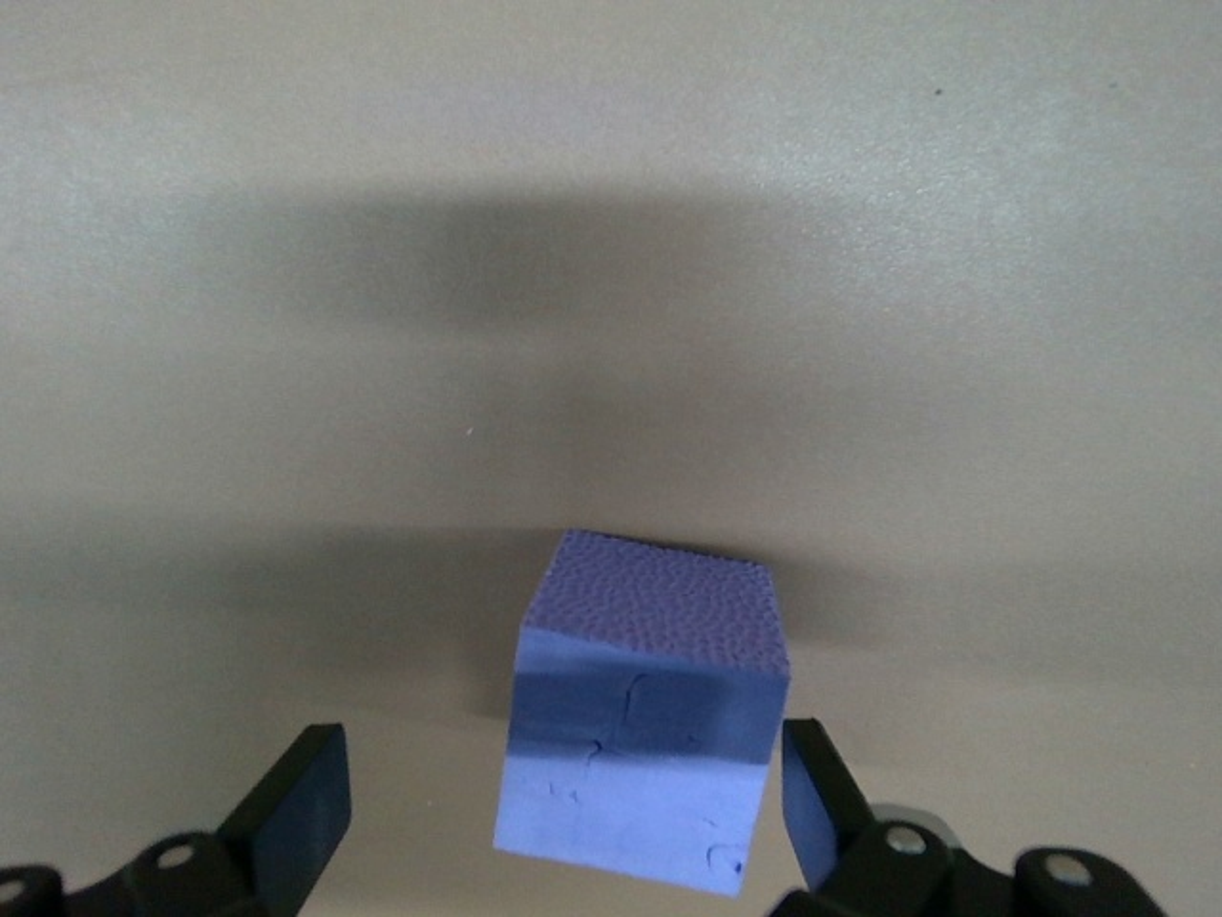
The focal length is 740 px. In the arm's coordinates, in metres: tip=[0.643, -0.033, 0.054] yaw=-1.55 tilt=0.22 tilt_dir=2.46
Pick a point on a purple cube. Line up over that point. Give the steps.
Purple cube: at (648, 711)
Spot straight below the gripper: (569, 721)
Gap right in the picture ~ 0.017 m
Gap up in the picture ~ 0.004 m
Picture right, in the arm's axes = (cos(yaw), sin(yaw)) = (cos(-1.55), sin(-1.55)) = (0.021, -1.000)
Picture up, in the arm's axes = (-sin(yaw), cos(yaw)) = (1.000, 0.021)
Move = gap right * picture right + gap up * picture up = 0.017 * (0.021, -1.000) + 0.004 * (1.000, 0.021) = (0.004, -0.017) m
Target = tip + move = (0.643, -0.033) + (0.004, -0.017) = (0.647, -0.050) m
Distance to move = sqrt(0.004**2 + (-0.017)**2) = 0.017 m
Lined up before the move (within 0.02 m)? 0.017 < 0.02, so yes
